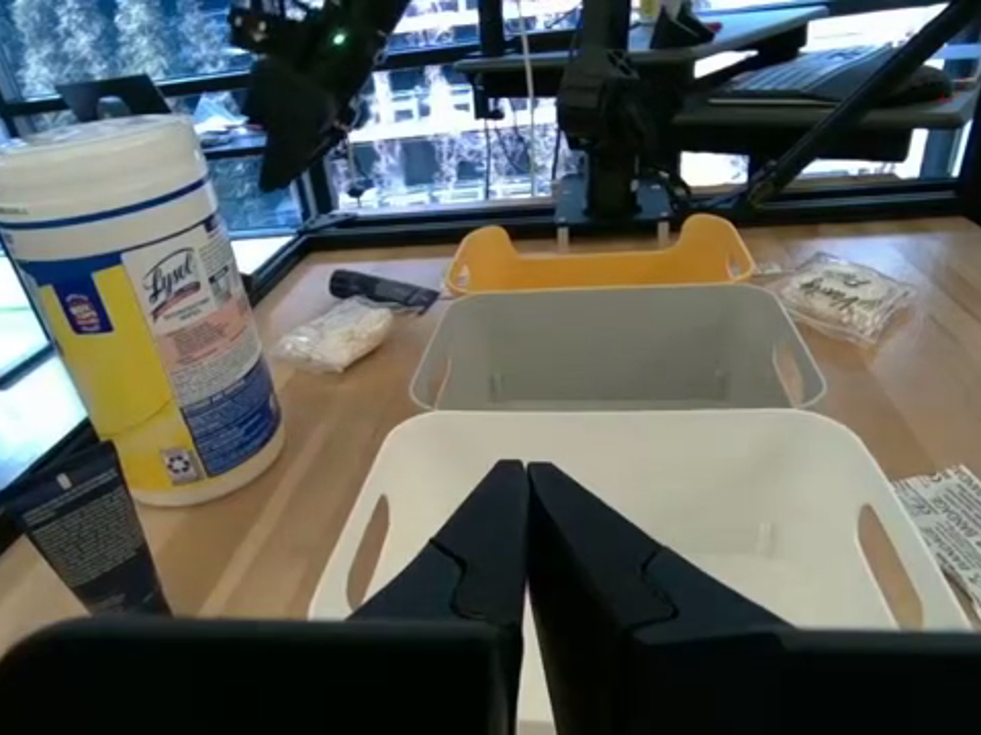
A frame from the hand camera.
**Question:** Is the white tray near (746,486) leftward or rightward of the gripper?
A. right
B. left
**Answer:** A. right

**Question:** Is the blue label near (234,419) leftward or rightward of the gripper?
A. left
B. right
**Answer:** A. left

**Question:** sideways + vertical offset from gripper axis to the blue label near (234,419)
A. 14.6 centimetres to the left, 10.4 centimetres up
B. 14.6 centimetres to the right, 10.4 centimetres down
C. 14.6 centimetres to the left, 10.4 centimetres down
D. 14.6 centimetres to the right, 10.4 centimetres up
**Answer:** C. 14.6 centimetres to the left, 10.4 centimetres down

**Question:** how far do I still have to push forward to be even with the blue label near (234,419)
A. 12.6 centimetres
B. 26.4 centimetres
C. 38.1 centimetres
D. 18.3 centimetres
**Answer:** B. 26.4 centimetres

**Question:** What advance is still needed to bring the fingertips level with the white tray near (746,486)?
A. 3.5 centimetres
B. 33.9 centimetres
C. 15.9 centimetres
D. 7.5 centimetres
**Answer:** C. 15.9 centimetres

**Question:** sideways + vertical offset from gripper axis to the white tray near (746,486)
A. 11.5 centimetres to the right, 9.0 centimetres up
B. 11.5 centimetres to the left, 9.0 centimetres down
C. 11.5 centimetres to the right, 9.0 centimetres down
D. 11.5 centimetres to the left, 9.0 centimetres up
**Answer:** C. 11.5 centimetres to the right, 9.0 centimetres down

